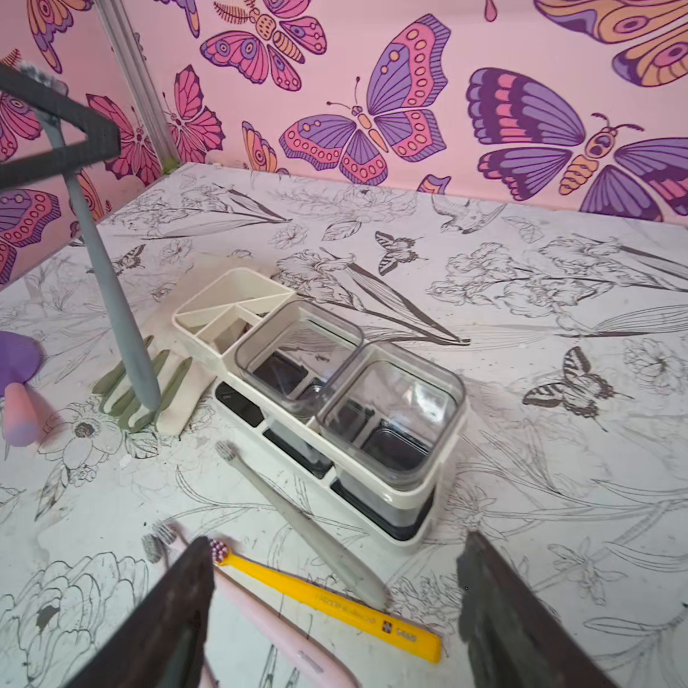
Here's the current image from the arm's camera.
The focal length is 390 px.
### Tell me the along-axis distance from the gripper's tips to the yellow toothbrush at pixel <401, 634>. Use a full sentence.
Measured along the approach axis, the fingertips are short of the yellow toothbrush at pixel <401, 634> by 7.8 cm.

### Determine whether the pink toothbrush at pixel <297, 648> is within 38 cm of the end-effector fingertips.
yes

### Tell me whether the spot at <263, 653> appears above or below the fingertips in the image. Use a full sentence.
The spot at <263, 653> appears below the fingertips in the image.

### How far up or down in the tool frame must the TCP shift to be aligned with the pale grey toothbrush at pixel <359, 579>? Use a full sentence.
The up/down offset of the pale grey toothbrush at pixel <359, 579> from the tool axis, in the gripper frame, is 17.1 cm down.

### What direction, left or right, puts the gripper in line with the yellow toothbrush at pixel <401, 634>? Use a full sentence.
The yellow toothbrush at pixel <401, 634> lies to the gripper's right.

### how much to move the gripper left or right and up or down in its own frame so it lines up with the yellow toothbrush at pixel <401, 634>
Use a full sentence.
In the gripper frame, pointing the fingers straight at the yellow toothbrush at pixel <401, 634> calls for a shift of 4.0 cm right and 17.7 cm down.

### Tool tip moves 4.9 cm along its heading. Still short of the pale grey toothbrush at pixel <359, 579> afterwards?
yes

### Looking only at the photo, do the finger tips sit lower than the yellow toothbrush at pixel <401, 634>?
No.

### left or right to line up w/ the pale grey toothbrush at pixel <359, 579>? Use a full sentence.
The pale grey toothbrush at pixel <359, 579> is positioned to the gripper's right.

